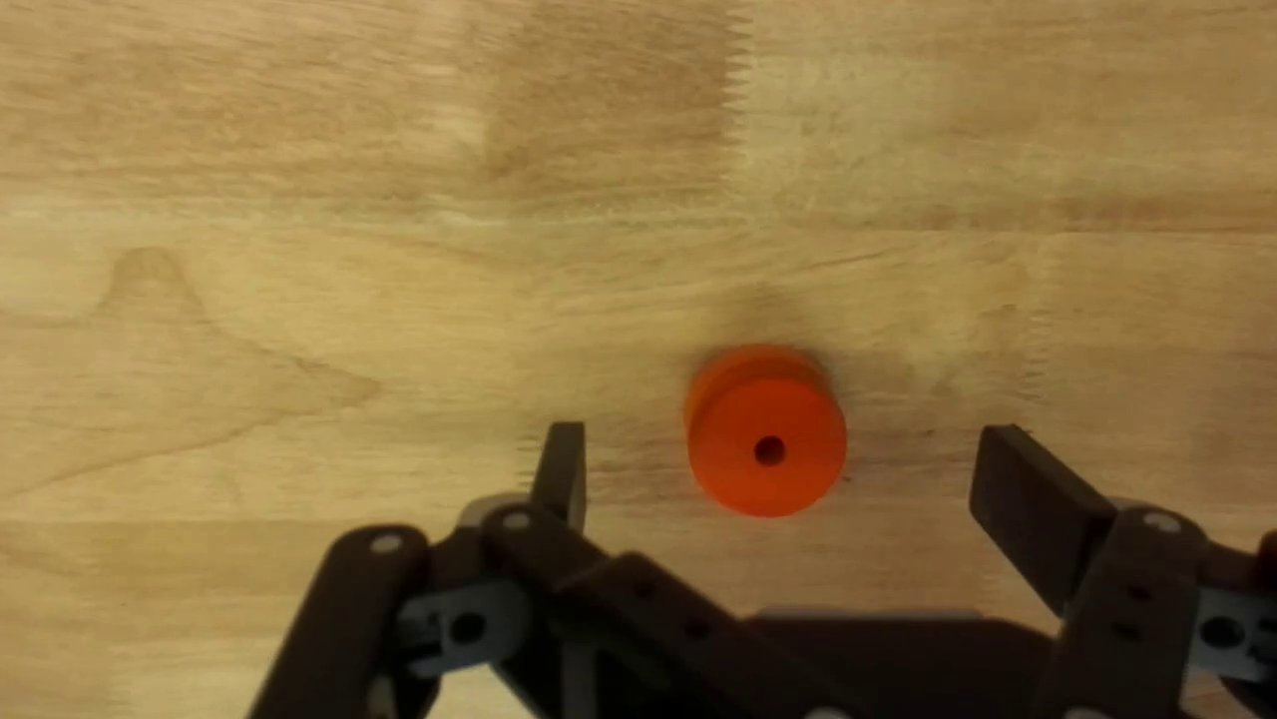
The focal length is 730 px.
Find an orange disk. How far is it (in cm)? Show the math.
Pixel: (767, 420)
Opposite edges: (759, 344), (772, 517)
Size in pixels = √((772 − 759)² + (517 − 344)²) = 173 px
Real size ≈ 4.1 cm
Distance from the camera = focal length × real size / size in pixels = 730 × 4.1 / 173 = 17.3 cm
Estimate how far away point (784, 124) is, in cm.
16.6
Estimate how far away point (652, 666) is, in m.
0.080
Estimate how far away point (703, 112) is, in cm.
16.5
